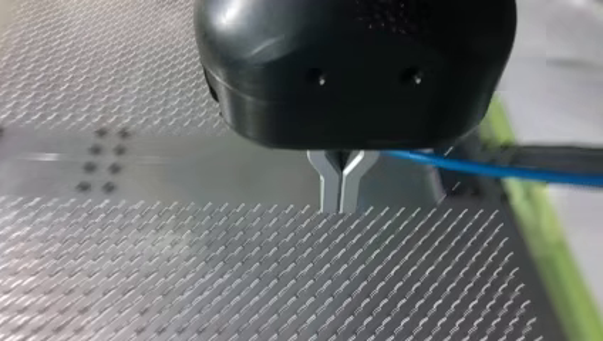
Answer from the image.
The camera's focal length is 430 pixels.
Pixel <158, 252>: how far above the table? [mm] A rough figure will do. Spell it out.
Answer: Zero millimetres
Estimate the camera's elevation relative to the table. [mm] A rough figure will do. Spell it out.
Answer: Four hundred forty-eight millimetres
